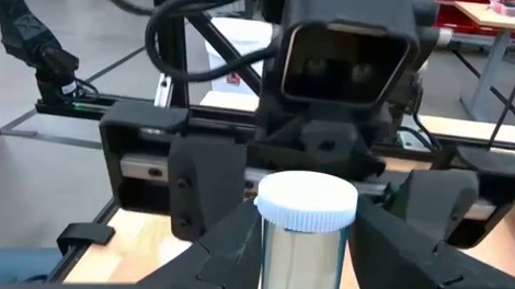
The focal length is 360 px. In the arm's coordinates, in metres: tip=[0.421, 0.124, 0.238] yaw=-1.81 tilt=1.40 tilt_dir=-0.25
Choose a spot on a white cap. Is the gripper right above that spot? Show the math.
White cap: pixel (307, 203)
Where the gripper would land: (302, 209)
Gap right in the image ≈ -0.001 m
Gap up in the image ≈ -0.017 m
Image right, in the arm's axes = (cos(yaw), sin(yaw)) = (cos(-1.81), sin(-1.81)) = (-0.237, -0.972)
Image up, in the arm's axes = (-sin(yaw), cos(yaw)) = (0.972, -0.237)
Move = gap right × image right + gap up × image up = -0.001 × (-0.237, -0.972) + (-0.017) × (0.972, -0.237) = (-0.016, 0.005) m
New position = tip + move = (0.421, 0.124) + (-0.016, 0.005) = (0.405, 0.129) m
Length of the move = √((-0.016)² + 0.005²) = 0.017 m
Lined up (within 0.02 m)? 0.017 < 0.02, so yes
